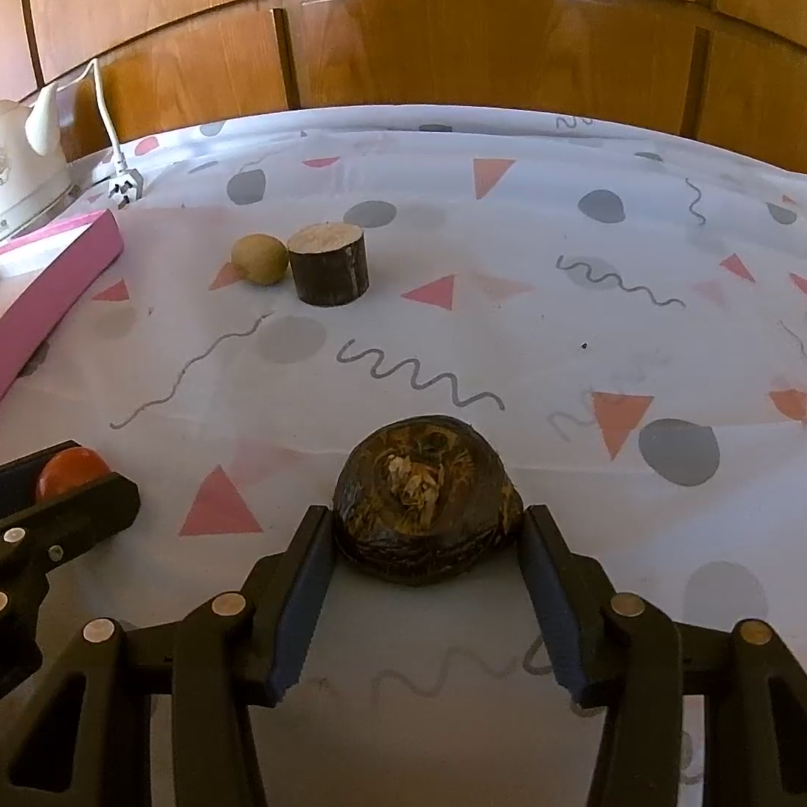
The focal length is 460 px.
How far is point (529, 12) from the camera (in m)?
0.282
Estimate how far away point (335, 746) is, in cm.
8.1
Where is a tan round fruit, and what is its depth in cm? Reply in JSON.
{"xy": [256, 257], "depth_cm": 19.6}
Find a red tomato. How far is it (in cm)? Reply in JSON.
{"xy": [74, 468], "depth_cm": 11.2}
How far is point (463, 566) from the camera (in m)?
0.105
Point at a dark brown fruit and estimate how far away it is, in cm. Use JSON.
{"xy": [425, 498], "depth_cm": 10.4}
